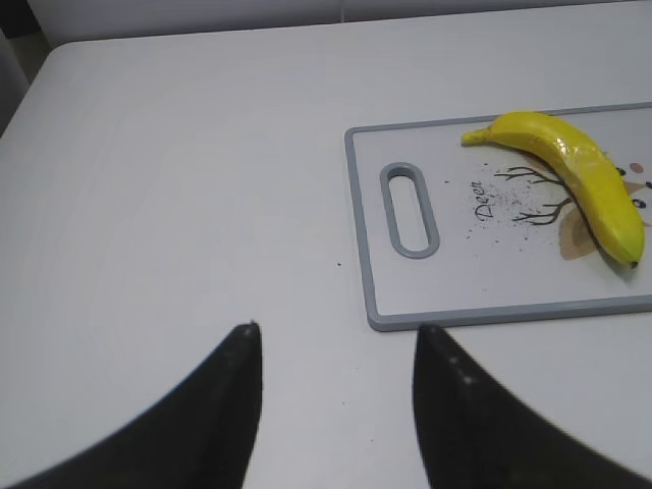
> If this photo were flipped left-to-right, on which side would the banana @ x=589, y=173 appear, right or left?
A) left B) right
A)
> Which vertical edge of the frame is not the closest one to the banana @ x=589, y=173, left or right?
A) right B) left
B)
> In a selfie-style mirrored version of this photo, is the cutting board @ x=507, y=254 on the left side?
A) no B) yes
B)
